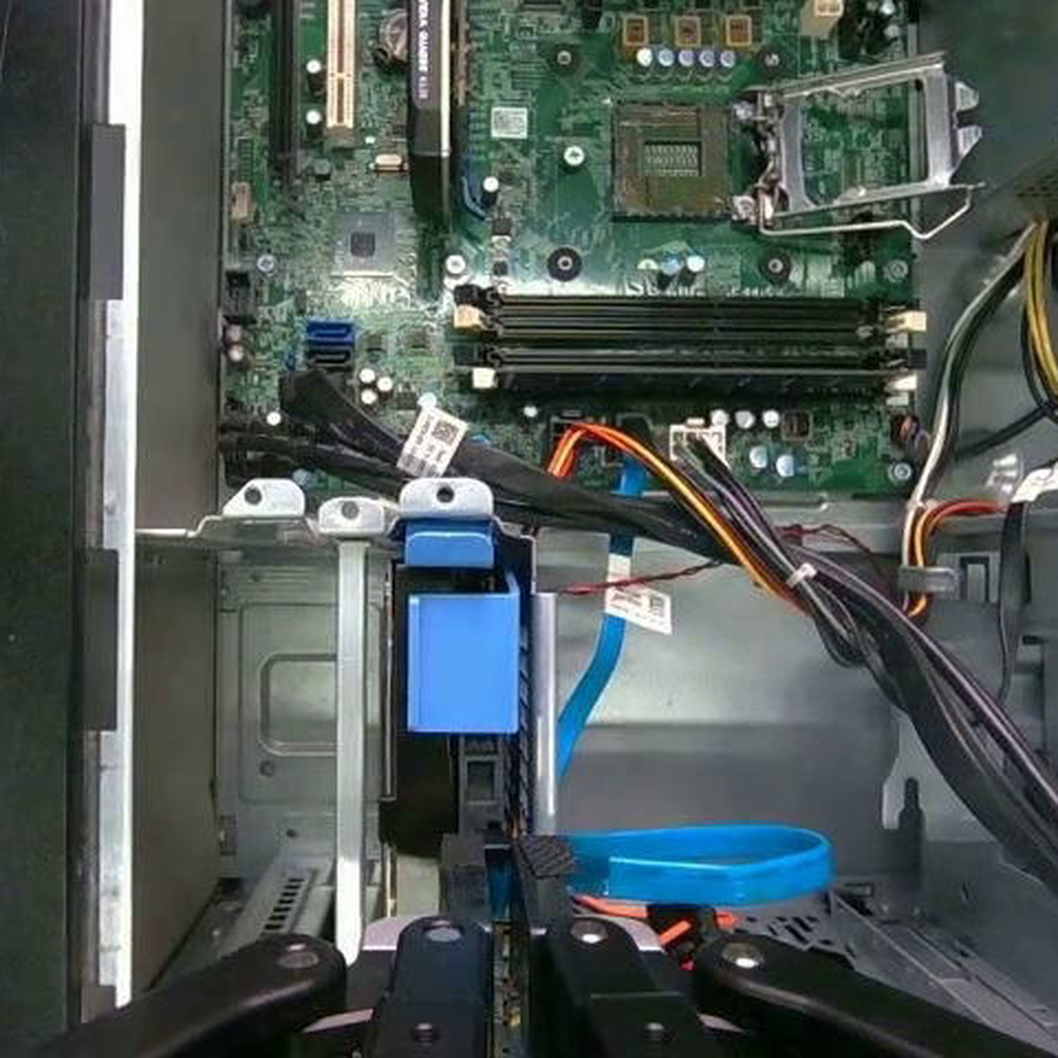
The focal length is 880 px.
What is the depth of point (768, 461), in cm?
30.7
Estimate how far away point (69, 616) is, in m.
0.148
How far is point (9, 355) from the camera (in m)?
0.149
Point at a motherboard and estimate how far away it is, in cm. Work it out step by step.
Pixel: (501, 219)
Edges: (225, 247), (911, 247)
Size in the image = 911 - 225 = 686 px
Real size: about 24.5 cm
Distance from the camera = focal length * real size / size in the image = 880 * 24.5 / 686 = 31.4 cm
